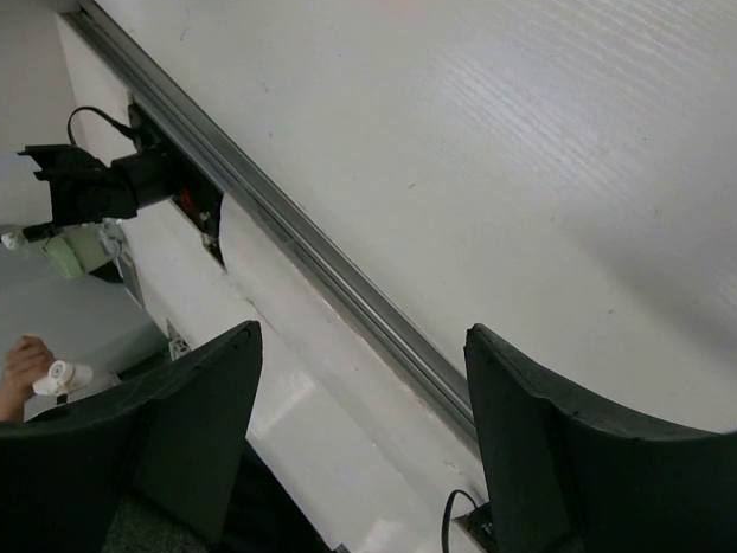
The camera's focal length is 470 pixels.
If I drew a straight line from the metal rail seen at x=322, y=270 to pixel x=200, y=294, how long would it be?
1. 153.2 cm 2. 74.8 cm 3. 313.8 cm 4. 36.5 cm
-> 4. 36.5 cm
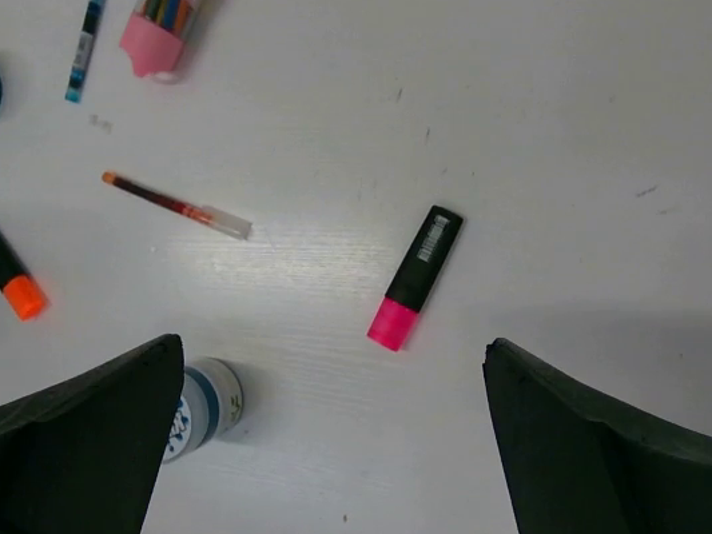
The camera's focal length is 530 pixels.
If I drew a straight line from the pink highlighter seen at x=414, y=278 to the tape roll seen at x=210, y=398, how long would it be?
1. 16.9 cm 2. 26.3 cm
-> 1. 16.9 cm
